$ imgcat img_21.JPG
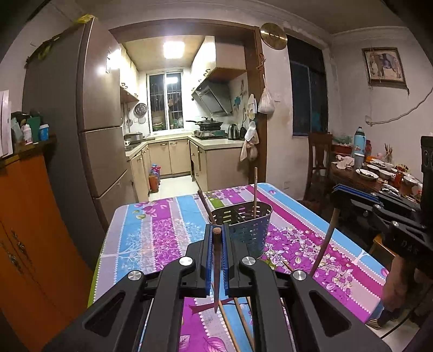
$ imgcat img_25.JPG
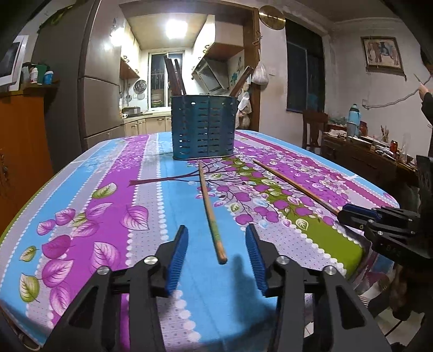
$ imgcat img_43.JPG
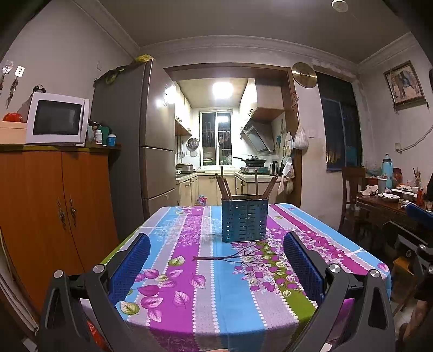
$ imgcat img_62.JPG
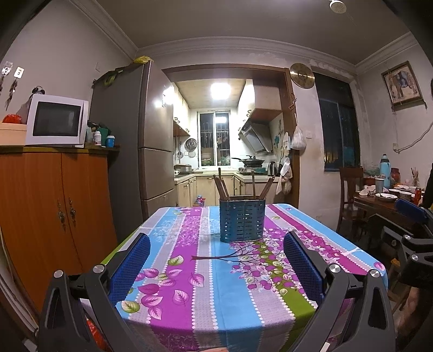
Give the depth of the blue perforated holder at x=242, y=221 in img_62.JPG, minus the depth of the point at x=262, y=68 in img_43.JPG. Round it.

-1.0 m

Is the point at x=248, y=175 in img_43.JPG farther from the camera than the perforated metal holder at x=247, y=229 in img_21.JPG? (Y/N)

Y

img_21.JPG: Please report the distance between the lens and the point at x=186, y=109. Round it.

3.3 m

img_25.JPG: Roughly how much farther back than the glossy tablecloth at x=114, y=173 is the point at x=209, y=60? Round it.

1.6 m

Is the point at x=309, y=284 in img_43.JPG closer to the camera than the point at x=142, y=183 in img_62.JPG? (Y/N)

Y

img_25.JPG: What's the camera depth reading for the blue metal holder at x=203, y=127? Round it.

0.3 m

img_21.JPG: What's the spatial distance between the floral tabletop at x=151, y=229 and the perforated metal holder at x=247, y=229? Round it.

0.3 m

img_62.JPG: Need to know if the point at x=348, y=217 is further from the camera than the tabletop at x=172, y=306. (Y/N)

Y

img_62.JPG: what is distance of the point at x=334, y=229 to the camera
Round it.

1.7 m

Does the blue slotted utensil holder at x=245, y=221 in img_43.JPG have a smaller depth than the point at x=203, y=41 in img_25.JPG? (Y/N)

Y

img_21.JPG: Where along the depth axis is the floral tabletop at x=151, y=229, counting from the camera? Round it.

0.5 m

